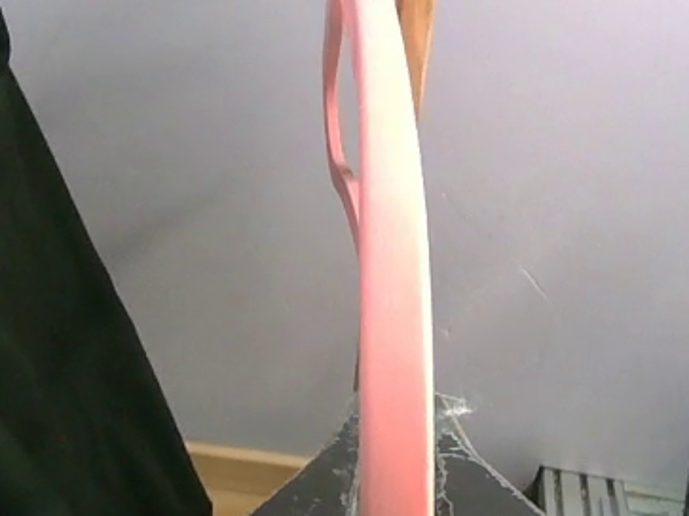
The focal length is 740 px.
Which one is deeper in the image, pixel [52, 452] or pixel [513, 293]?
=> pixel [513, 293]
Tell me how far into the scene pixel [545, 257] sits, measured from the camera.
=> 661mm
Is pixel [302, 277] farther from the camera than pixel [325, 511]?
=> yep
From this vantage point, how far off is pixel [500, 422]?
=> 764mm
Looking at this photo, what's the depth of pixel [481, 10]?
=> 569mm
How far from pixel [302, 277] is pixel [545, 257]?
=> 228mm
